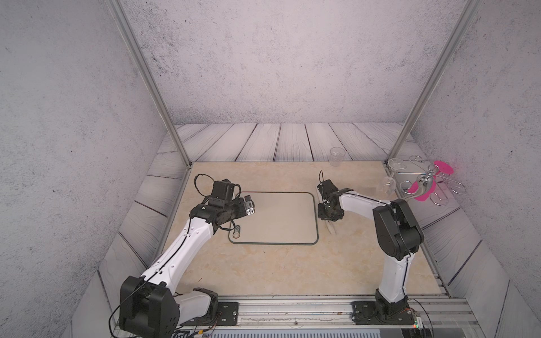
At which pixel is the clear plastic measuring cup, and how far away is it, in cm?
(337, 153), 122.1 cm
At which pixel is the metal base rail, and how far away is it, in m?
(431, 311), 0.757 m
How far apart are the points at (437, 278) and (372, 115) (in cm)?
75.1
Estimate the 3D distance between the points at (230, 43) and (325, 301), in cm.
103.3
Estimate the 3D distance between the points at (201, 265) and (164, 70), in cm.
81.8
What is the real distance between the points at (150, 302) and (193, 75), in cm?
84.6
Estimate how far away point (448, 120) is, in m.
0.84
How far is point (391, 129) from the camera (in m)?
1.11
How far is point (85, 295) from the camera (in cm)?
60.4
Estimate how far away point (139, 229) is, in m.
0.85
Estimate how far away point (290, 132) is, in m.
1.12
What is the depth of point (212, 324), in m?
0.72
